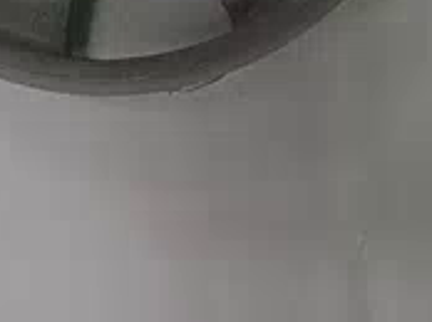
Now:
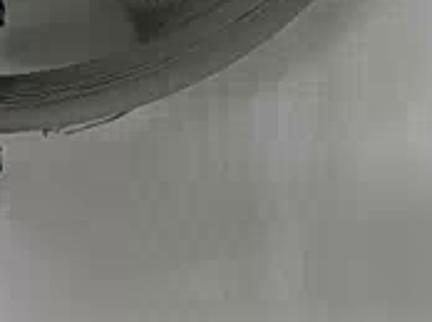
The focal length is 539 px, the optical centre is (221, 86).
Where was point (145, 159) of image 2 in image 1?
[231, 113]
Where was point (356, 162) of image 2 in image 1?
[393, 110]
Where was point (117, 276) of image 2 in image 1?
[216, 196]
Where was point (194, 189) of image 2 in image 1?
[269, 133]
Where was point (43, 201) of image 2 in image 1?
[161, 145]
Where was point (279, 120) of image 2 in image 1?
[331, 80]
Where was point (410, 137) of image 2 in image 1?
out of view
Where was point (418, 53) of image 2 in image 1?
out of view
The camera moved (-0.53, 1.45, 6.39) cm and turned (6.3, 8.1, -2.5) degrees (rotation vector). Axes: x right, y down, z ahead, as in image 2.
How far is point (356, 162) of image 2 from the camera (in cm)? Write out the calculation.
In image 1: (393, 110)
Lens distortion: small
With the camera's turn undone = (393, 110) rotated by (-6.3, -8.1, 2.5) degrees = (311, 174)
Parallax in x = 311 - 356 = -45 px
Pixels from centre = 311 - 221 = 90 px
Depth = (focal length * move right - pixels from centre * move ahead) / parallax = (539 * (-0.53) - 90 * 6.39) / (-45) = (-285.67 - 575.1) / (-45) = -860.77 / (-45) = 19.1 cm
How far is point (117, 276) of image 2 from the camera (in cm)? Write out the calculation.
In image 1: (216, 196)
Lens distortion: small
With the camera's turn undone = (216, 196) rotated by (-6.3, -8.1, 2.5) degrees = (131, 259)
Parallax in y = 259 - 276 = -17 px
Pixels from centre = 259 - 86 = 173 px
Depth = (focal length * move down - pixels from centre * move ahead) / parallax = (539 * 1.45 - 173 * 6.39) / (-17) = (781.55 - 1105.47) / (-17) = -323.92 / (-17) = 19.1 cm
